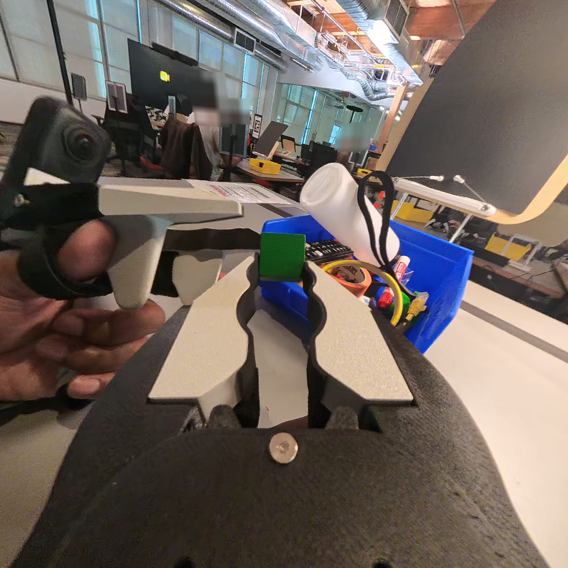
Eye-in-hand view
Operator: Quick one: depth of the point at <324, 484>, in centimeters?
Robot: 4.5 cm
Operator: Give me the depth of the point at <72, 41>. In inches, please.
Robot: 164.8 in
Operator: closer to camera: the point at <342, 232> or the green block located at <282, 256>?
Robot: the green block located at <282, 256>
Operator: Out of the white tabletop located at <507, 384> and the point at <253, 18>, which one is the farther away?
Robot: the point at <253, 18>
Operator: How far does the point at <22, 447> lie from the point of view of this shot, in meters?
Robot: 0.145 m
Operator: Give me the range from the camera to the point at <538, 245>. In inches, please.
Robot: 55.9 in
